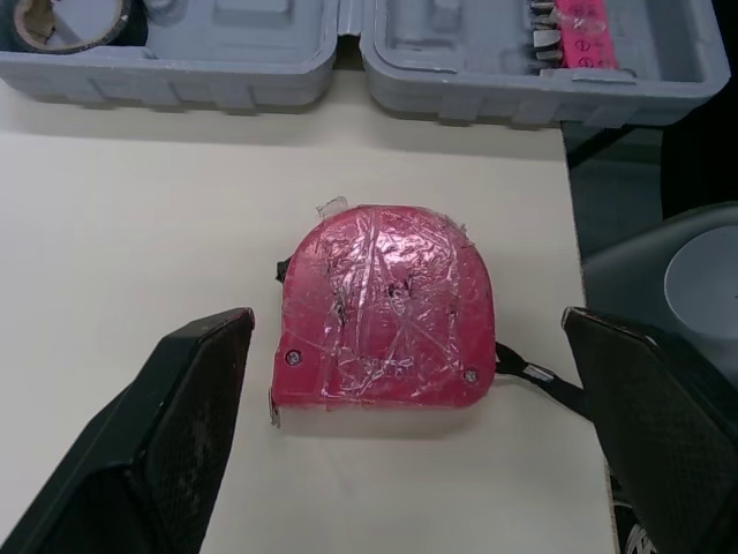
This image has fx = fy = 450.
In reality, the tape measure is 56 mm wide.
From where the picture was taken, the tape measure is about 121 mm away.
